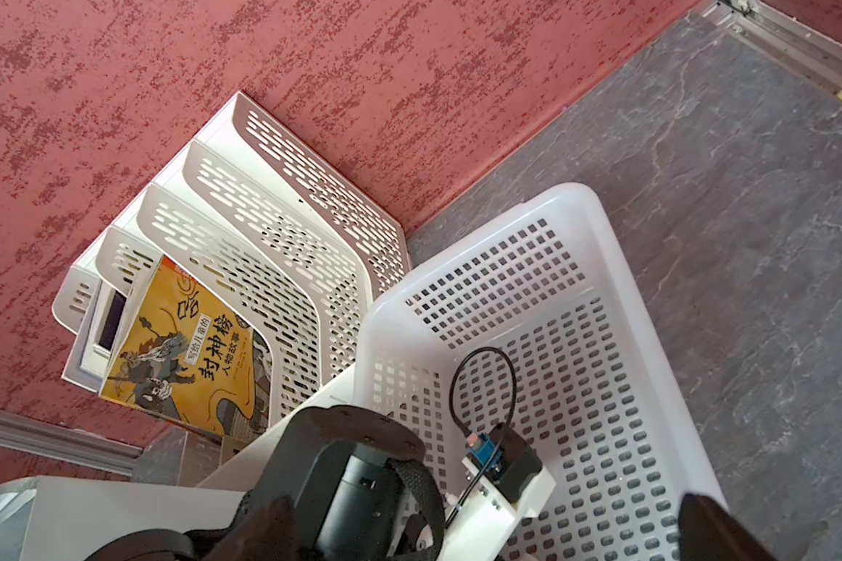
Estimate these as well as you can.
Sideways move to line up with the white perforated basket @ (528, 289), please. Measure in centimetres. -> About 4.6 cm right.
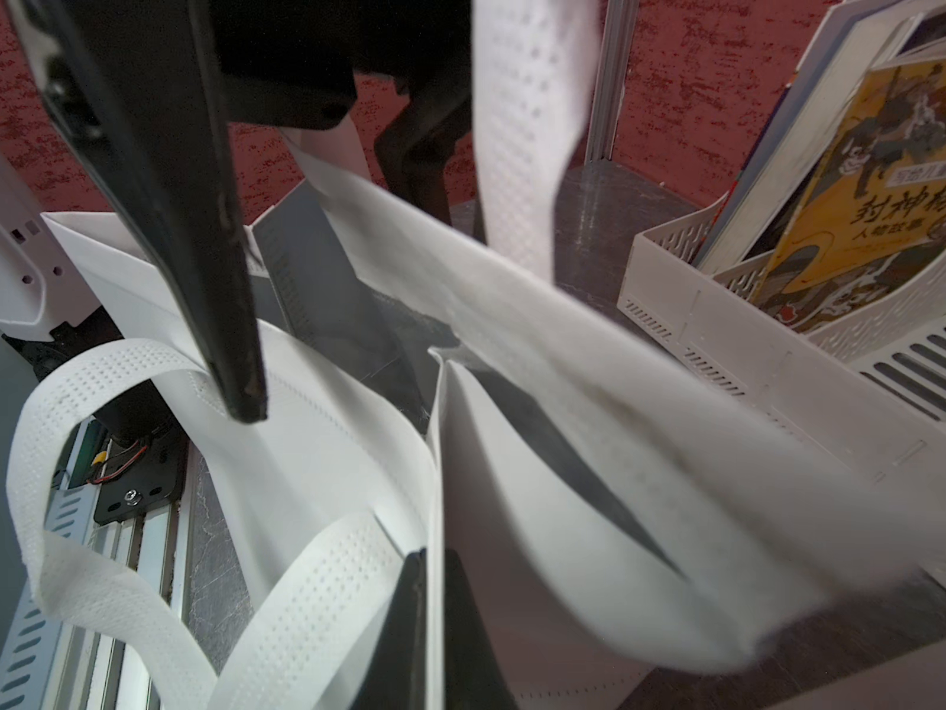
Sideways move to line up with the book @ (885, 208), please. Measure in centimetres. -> About 32.8 cm right.
